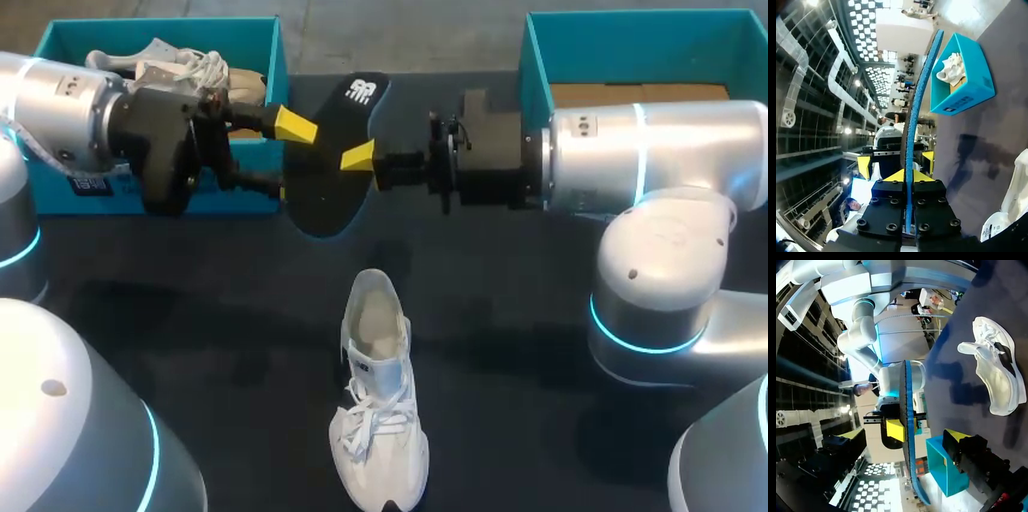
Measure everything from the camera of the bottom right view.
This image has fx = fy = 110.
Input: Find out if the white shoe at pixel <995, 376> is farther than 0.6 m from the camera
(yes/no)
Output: No
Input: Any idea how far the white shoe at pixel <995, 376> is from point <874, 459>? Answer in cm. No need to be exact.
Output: 300
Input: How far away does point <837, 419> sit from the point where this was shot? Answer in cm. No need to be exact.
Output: 508
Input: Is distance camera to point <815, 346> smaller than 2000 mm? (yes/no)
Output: No
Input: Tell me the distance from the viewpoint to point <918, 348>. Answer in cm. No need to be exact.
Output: 247
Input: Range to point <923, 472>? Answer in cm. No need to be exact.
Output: 336
